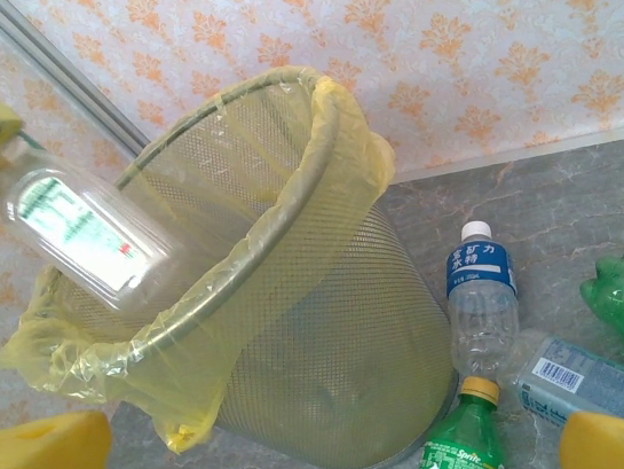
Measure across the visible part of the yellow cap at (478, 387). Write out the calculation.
Real span ≈ 3.0 cm
Edge pixels: (463, 383), (499, 394)
Apparent span = sqrt((499 - 463)^2 + (394 - 383)^2) = 38 px
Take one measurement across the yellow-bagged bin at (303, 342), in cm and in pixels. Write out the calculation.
Real span ≈ 25.5 cm
Edge pixels: (187, 447), (361, 113)
Apparent span = sqrt((361 - 187)^2 + (447 - 113)^2) = 377 px
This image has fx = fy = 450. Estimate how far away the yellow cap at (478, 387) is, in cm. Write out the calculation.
Distance from the camera = focal length * real span / apparent span = 450 * 3.0 / 38 = 35.5 cm
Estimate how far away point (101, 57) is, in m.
0.689
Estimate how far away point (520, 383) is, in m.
0.341
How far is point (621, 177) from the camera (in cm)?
46.7
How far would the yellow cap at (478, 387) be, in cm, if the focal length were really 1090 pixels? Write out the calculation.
Distance from the camera = focal length * real span / apparent span = 1090 * 3.0 / 38 = 86.1 cm
